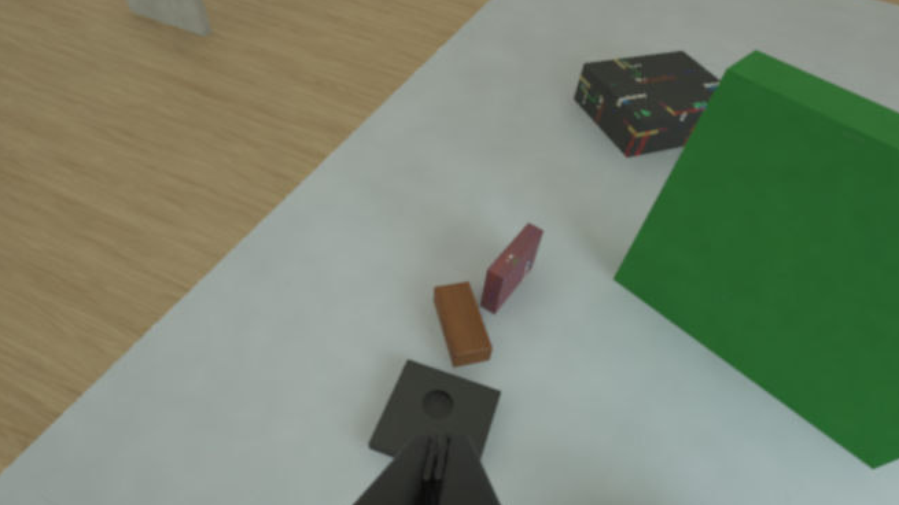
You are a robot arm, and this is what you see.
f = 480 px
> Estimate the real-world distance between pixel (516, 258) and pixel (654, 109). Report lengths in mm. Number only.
252
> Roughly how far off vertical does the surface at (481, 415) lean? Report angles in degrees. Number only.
90
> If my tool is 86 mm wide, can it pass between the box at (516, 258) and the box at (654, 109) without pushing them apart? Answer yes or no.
Yes.
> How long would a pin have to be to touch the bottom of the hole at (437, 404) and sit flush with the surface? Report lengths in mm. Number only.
6
